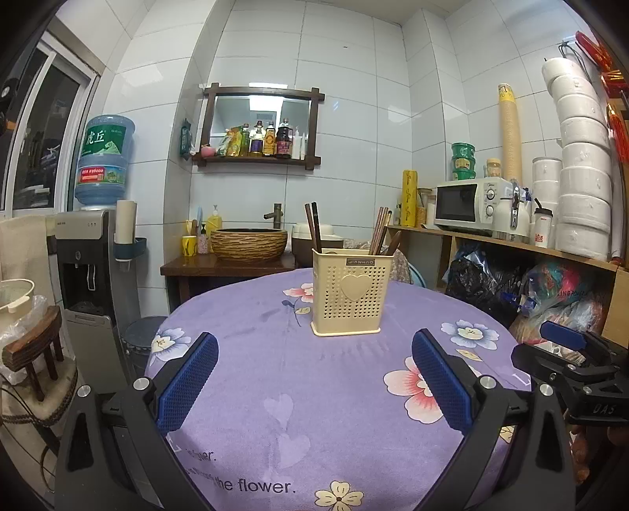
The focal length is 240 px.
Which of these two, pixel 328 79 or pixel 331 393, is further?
pixel 328 79

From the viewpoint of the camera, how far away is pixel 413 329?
18.19 inches

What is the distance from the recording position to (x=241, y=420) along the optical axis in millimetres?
215

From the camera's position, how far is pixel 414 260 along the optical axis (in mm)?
1567

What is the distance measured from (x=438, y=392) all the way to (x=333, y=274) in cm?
33.3

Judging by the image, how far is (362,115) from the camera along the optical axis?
140.2 cm

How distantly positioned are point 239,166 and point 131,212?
75.6cm

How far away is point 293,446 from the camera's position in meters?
0.187

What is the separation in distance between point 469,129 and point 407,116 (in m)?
0.491

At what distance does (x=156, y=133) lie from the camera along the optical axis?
0.811 metres

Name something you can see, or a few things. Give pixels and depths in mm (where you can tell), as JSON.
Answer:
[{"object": "dispenser", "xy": [104, 160]}, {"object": "bronze tap", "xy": [278, 215], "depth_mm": 1330}, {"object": "white microwave", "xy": [471, 204], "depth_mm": 941}]

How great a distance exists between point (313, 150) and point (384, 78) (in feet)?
2.917

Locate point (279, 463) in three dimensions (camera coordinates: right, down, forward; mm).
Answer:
(-33, 183, 164)

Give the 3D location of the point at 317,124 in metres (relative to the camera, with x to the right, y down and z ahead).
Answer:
(0.015, -0.886, 1.357)

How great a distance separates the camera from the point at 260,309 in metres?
0.529

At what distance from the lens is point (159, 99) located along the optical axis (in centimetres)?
76.8

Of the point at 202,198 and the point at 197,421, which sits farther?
the point at 202,198

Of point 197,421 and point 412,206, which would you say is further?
point 412,206
